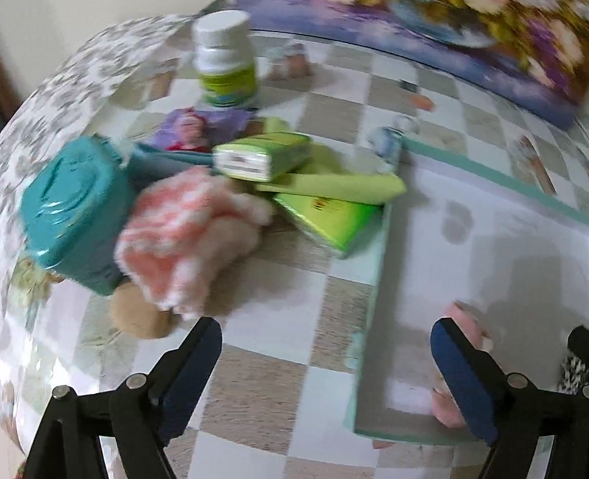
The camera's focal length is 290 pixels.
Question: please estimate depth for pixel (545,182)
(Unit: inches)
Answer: 10.3 in

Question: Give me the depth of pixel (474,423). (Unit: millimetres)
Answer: 61 mm

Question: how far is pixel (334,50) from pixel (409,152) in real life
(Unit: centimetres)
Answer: 21.9 cm

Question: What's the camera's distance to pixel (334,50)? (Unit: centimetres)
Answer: 34.8 cm

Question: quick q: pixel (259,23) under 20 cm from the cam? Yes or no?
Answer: no

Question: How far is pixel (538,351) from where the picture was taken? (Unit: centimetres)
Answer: 17.8 cm

